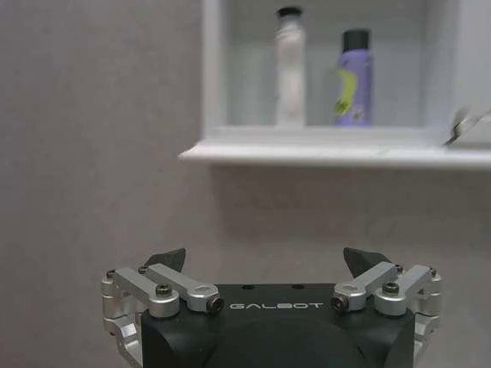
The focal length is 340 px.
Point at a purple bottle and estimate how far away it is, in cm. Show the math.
Location: (354, 105)
Edges: (341, 77), (372, 78)
Apparent size = sqrt((372 - 341)**2 + (78 - 77)**2) = 31 px
True size ~ 3.8 cm
Depth = focal length * true size / apparent size = 340 * 3.8 / 31 = 41.7 cm
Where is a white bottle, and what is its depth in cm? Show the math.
Location: (291, 34)
Edges: (276, 67), (304, 67)
Apparent size = 304 - 276 = 28 px
True size ~ 3.4 cm
Depth = focal length * true size / apparent size = 340 * 3.4 / 28 = 41.3 cm
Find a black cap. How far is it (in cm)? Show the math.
Location: (354, 39)
Edges: (343, 40), (369, 40)
Apparent size = 369 - 343 = 26 px
True size ~ 3.2 cm
Depth = focal length * true size / apparent size = 340 * 3.2 / 26 = 41.8 cm
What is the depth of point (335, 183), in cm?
48.2
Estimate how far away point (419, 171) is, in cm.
46.6
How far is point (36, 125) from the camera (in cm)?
52.7
